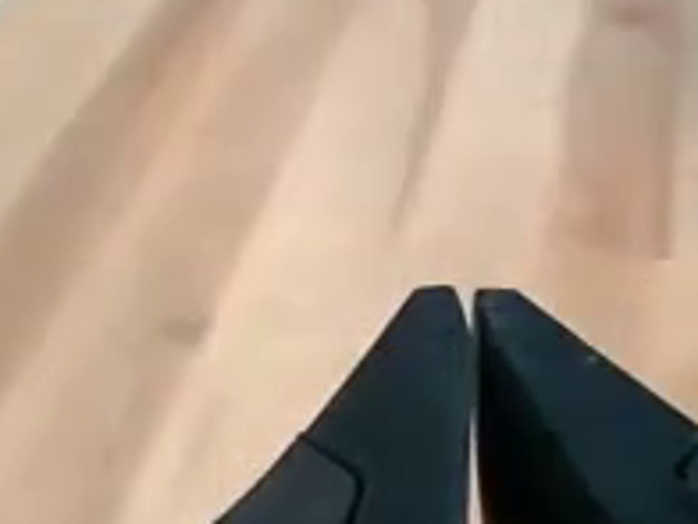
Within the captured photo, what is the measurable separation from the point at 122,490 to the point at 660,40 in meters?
0.30

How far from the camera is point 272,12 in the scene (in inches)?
18.61

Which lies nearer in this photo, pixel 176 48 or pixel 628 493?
pixel 628 493

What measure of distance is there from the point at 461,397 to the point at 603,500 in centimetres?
1.5

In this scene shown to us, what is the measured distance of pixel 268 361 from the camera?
34.0cm

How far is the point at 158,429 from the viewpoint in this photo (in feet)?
1.05

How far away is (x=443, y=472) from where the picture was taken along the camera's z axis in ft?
0.24

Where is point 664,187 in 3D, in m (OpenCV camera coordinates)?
(0.112, -0.027, 0.407)

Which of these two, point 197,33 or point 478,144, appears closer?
point 478,144

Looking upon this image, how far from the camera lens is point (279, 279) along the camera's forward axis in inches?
14.31

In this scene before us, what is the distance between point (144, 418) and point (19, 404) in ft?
0.11

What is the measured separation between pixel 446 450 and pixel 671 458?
14 mm

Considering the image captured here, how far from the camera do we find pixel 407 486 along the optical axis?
0.232ft

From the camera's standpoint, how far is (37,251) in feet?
1.20

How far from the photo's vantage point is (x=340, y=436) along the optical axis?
78mm

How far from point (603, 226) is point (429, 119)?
0.257 feet

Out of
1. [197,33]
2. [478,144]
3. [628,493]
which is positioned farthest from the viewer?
[197,33]

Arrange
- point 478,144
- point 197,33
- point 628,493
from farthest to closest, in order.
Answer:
point 197,33, point 478,144, point 628,493

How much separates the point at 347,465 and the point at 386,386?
0.01m

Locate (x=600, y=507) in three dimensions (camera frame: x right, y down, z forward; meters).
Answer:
(0.016, 0.015, 0.073)

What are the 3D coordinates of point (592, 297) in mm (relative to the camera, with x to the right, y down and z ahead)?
(77, 11, 367)

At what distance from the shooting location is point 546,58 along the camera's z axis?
0.46m
